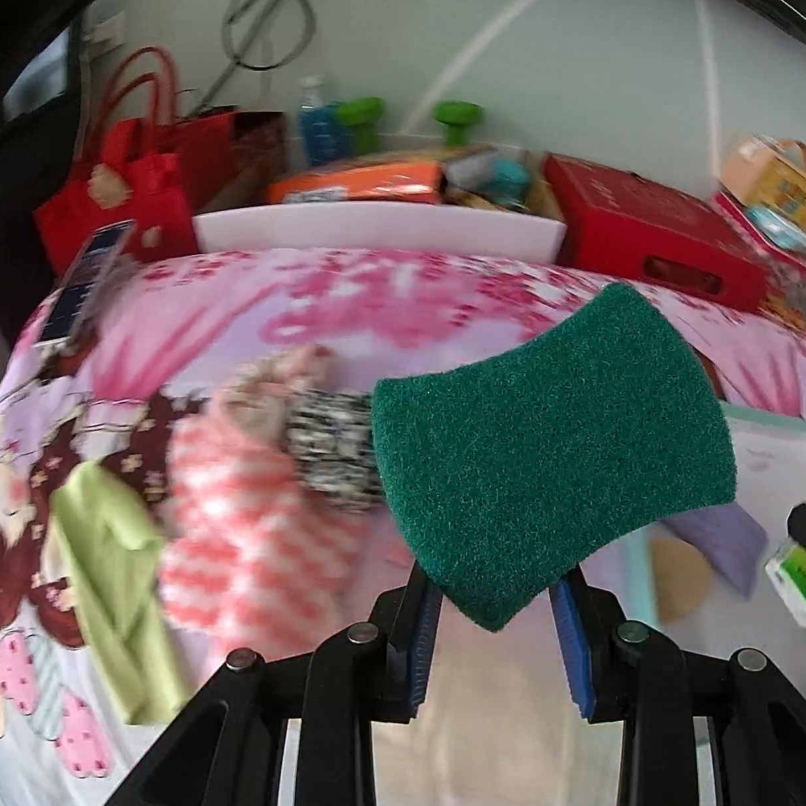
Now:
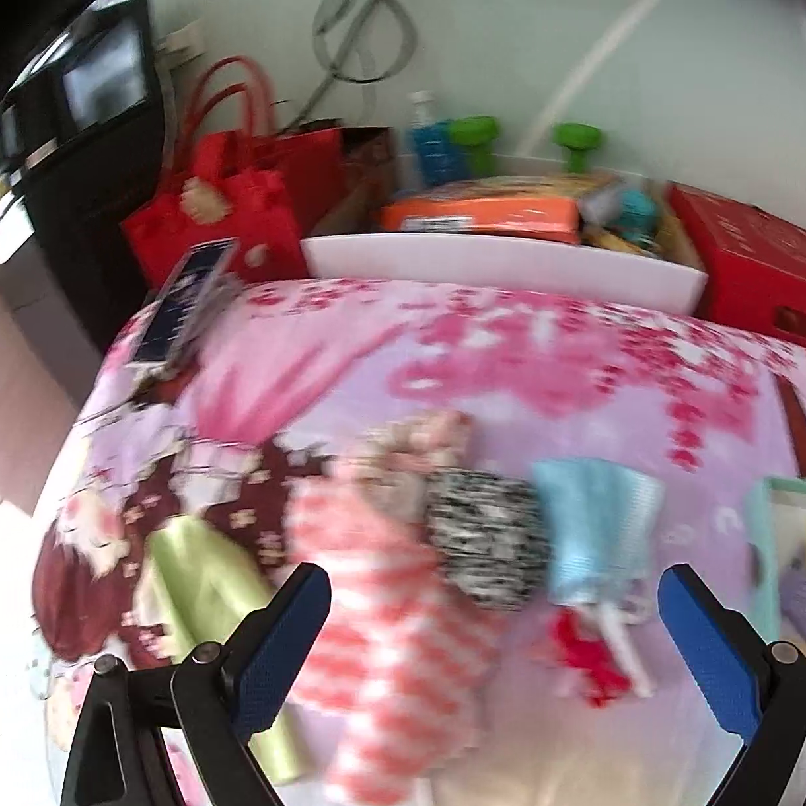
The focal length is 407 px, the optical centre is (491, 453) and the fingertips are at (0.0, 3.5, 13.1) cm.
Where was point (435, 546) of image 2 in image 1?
[291, 454]
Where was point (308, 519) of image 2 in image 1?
[186, 451]
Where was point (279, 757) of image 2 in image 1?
[169, 686]
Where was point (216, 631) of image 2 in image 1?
[109, 570]
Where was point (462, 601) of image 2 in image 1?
[318, 506]
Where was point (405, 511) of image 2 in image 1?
[267, 428]
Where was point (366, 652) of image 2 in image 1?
[234, 562]
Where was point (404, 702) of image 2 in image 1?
[263, 596]
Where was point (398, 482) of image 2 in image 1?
[262, 404]
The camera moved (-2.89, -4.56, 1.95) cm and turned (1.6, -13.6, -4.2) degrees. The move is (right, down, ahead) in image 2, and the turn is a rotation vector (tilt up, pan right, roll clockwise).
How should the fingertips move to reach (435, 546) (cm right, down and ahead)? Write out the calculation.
Same point in image 1: (291, 454)
Lens distortion: large, but it has little effect on this depth
Corrected for the turn = (291, 454) rotated by (-1.6, 13.6, 4.2) degrees = (400, 455)
Shift in y = 455 - 546 = -91 px
Pixels from centre = 455 - 453 = 2 px
Depth = (focal length * move down - pixels from centre * move ahead) / shift = (407 * (-4.56) - 2 * 1.95) / (-91) = (-1855.92 - 3.9) / (-91) = -1859.82 / (-91) = 20.4 cm
Right of the camera = (x - centre x) * depth / focal length = (435 - 491) * 20.4 / 407 = -2.8 cm
Down from the camera = (y - centre y) * depth / focal length = (546 - 453) * 20.4 / 407 = 4.7 cm
From the fingertips = (right, down, depth) - fingertips = (-2.8, 4.7, 20.4) - (0.0, 3.5, 13.1) = (-2.8, 1.2, 7.3) cm
Is that point where the fingertips would close? no
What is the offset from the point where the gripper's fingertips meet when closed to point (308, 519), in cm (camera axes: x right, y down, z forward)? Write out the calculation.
Same point in image 1: (186, 451)
Lens distortion: too large to triangulate
Depth by eye: about 21.5 cm
Right of the camera: about -10.5 cm
Down from the camera: about 3.8 cm
From the fingertips = (right, down, depth) - fingertips = (-10.5, 3.8, 21.5) - (0.0, 3.5, 13.1) = (-10.5, 0.3, 8.4) cm
Is that point where the fingertips would close? no
